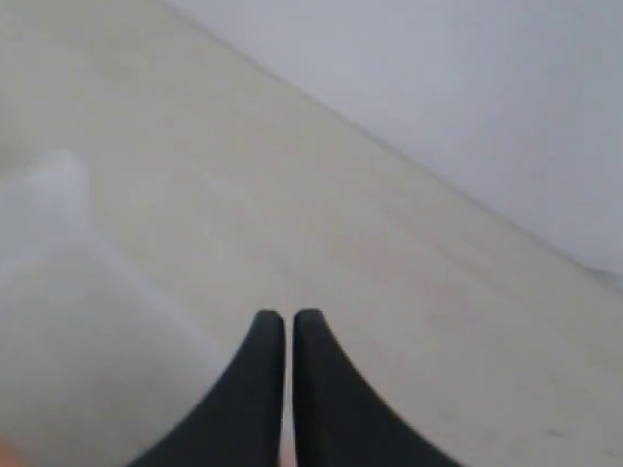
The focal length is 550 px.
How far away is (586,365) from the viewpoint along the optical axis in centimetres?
34.3

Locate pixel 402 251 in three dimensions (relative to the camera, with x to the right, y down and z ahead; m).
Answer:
(0.061, 0.012, 0.373)

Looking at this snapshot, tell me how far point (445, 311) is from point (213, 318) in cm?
14.3

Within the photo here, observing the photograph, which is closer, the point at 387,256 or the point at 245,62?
the point at 387,256

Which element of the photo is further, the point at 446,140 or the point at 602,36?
the point at 446,140

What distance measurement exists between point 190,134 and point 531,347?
275mm

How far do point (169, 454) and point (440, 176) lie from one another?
0.372m

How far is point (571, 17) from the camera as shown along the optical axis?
11.49 inches

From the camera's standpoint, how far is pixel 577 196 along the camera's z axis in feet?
1.168

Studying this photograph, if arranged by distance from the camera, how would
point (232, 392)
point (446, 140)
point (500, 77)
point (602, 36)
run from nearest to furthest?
1. point (232, 392)
2. point (602, 36)
3. point (500, 77)
4. point (446, 140)

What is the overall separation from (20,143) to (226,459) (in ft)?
1.247

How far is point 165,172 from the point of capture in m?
0.384

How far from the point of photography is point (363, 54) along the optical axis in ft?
1.279

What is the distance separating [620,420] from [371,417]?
308 millimetres

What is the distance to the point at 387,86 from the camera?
0.394m

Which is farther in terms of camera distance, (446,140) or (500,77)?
(446,140)

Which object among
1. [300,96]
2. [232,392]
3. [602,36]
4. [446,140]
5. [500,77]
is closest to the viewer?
[232,392]

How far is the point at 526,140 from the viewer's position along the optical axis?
0.353 metres

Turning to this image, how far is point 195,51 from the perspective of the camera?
470 mm

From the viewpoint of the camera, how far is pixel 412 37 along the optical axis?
14.05 inches

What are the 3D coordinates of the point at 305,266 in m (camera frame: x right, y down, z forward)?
(-0.004, 0.021, 0.354)

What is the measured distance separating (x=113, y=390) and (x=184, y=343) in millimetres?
42

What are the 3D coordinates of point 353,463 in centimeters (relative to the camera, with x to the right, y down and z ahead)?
(0.5, 2.7, 6.7)
